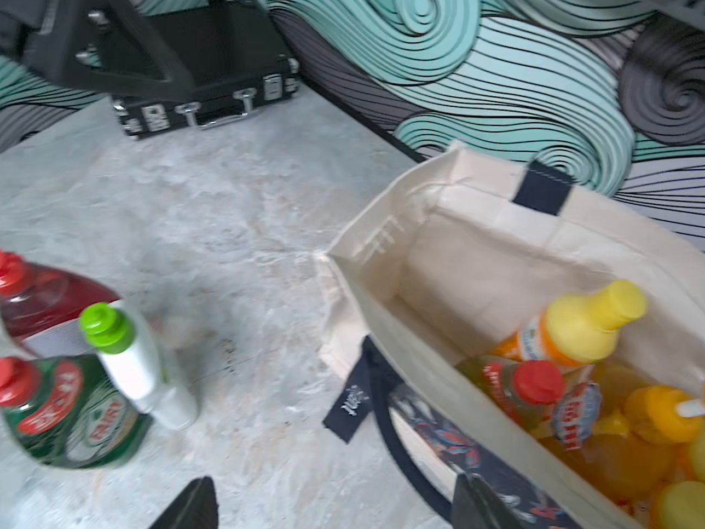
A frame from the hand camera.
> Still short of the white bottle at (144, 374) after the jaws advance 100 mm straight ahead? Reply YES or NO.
YES
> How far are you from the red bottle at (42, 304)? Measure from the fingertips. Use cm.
31.7
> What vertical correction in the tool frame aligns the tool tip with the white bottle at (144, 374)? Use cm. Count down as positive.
10.3
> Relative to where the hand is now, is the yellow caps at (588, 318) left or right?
right
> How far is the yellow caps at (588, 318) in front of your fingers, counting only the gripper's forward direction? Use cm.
17.5
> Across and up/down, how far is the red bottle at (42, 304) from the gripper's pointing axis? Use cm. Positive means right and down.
(-23.8, 5.8)
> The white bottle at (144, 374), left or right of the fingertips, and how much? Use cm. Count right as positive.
-15.0
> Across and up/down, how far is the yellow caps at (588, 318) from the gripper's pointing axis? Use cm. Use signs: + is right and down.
(19.2, 5.3)
